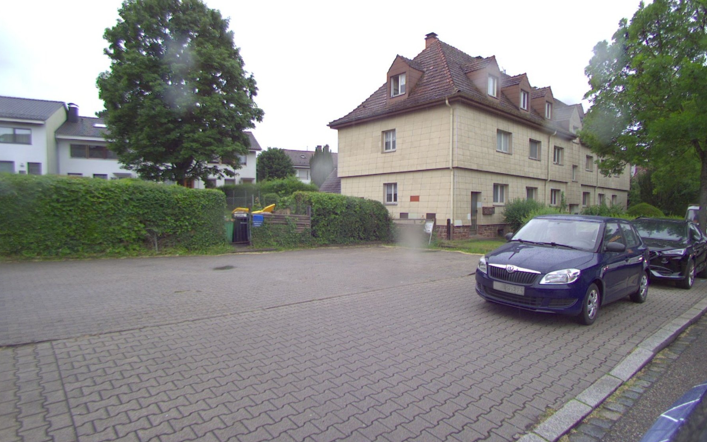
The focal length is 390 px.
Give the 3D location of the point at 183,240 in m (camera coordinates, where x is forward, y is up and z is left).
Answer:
(12.21, -0.57, 5.26)

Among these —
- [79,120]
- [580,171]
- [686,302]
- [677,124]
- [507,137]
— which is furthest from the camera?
[79,120]

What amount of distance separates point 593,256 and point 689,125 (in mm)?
9323

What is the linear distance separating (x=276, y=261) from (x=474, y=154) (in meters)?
11.4

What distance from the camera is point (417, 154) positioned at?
18760 millimetres

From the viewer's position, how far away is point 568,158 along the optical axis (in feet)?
84.1

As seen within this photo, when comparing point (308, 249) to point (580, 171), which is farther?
point (580, 171)

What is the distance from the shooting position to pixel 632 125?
1306 centimetres

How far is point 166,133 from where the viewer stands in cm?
2760

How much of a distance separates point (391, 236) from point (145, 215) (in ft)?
34.2

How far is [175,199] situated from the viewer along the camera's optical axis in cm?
1208

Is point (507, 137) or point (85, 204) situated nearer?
point (85, 204)

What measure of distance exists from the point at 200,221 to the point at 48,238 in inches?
150

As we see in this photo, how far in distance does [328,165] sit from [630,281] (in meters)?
32.5

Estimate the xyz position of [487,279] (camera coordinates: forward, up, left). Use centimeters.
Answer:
(572, -82, -196)

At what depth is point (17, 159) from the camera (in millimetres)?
32850

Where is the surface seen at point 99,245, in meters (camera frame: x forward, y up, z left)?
(10.76, -0.64, 6.91)

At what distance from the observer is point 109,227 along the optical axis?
35.6 ft

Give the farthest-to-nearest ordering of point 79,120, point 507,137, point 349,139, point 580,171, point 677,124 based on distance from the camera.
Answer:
point 79,120
point 580,171
point 349,139
point 507,137
point 677,124

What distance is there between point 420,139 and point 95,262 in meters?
13.9

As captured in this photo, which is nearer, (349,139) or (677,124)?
(677,124)

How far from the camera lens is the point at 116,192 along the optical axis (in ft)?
36.4

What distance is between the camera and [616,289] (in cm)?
575
